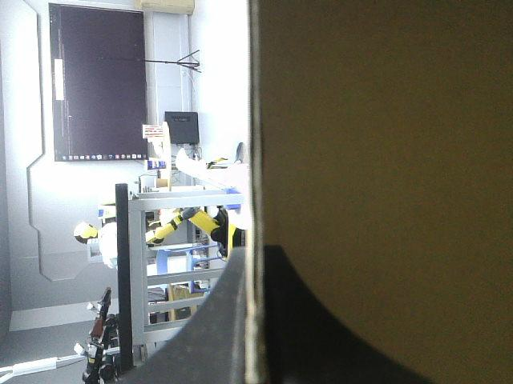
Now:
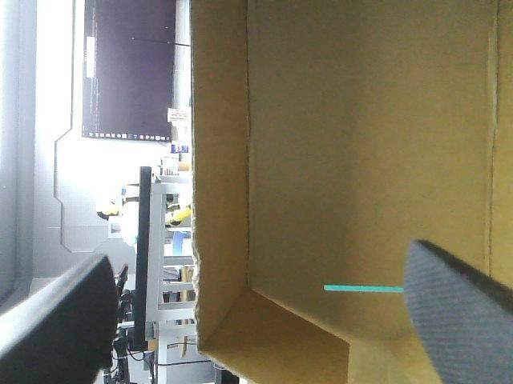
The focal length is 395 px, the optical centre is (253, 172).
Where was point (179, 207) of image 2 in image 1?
[160, 224]
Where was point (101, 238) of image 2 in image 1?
[81, 263]
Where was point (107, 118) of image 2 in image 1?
[79, 140]
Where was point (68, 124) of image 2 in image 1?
[40, 149]
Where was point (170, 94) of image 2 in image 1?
[143, 112]
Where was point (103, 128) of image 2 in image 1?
[76, 150]
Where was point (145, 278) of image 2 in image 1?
[128, 300]
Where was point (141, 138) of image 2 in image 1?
[117, 157]
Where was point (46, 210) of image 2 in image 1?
[22, 239]
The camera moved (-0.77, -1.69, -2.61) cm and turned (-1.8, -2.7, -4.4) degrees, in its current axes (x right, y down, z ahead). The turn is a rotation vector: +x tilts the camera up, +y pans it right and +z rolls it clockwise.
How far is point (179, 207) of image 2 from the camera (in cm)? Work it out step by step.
In image 1: (160, 224)
Lens distortion: small
With the camera's turn undone = (160, 224) rotated by (1.8, 2.7, 4.4) degrees = (177, 205)
Shift in x = 177 - 179 = -2 px, too small to triangulate
Depth ≈ 302.2 cm
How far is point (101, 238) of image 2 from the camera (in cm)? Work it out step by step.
In image 1: (81, 263)
Lens distortion: small
With the camera's turn undone = (81, 263) rotated by (1.8, 2.7, 4.4) degrees = (98, 236)
Shift in x = 98 - 101 = -3 px, too small to triangulate
Depth ≈ 456.3 cm
